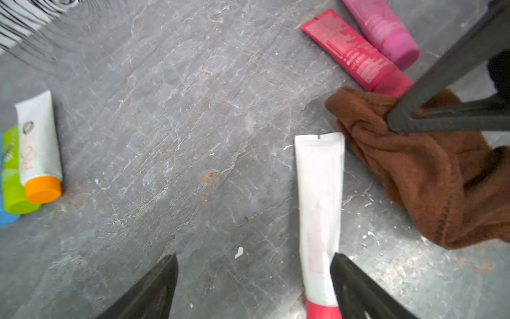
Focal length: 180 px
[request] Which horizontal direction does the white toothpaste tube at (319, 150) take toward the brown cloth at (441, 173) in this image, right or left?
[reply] right
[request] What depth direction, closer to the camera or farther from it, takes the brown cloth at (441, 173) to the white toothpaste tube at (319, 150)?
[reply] farther
